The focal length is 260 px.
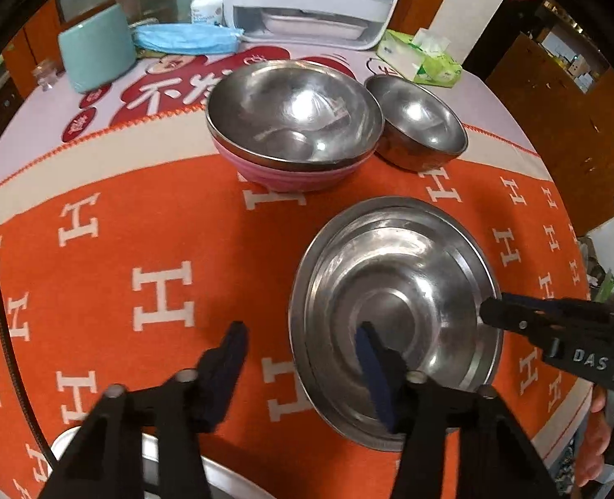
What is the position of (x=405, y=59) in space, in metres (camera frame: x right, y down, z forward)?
(0.156, -0.302, 0.296)

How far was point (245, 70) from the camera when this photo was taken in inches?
5.96

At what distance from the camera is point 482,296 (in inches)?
5.84

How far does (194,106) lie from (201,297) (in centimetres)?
19.6

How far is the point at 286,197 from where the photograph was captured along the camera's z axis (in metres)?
0.191

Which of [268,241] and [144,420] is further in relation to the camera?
[268,241]

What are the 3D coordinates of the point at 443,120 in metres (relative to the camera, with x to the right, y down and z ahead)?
(0.138, -0.132, 0.207)

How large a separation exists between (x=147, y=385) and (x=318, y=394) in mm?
114

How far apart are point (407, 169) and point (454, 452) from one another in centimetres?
26.2

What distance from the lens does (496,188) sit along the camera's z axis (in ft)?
0.861

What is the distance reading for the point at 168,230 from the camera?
165 millimetres

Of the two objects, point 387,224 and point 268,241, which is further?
point 268,241

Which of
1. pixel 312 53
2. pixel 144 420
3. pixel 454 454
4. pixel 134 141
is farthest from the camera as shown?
pixel 312 53

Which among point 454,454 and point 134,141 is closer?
point 454,454

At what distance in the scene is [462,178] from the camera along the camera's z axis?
0.815 ft

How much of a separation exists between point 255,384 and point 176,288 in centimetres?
8.1

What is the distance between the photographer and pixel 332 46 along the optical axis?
320mm

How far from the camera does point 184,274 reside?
0.156 meters

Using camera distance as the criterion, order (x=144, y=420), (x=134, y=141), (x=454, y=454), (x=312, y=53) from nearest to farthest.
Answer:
(x=144, y=420), (x=454, y=454), (x=134, y=141), (x=312, y=53)

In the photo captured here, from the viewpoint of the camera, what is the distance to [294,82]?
16.7 cm

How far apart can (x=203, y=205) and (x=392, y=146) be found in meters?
0.158

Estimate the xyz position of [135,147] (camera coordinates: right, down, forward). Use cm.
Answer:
(-15.9, -9.8, 18.6)

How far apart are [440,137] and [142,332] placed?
29.7cm
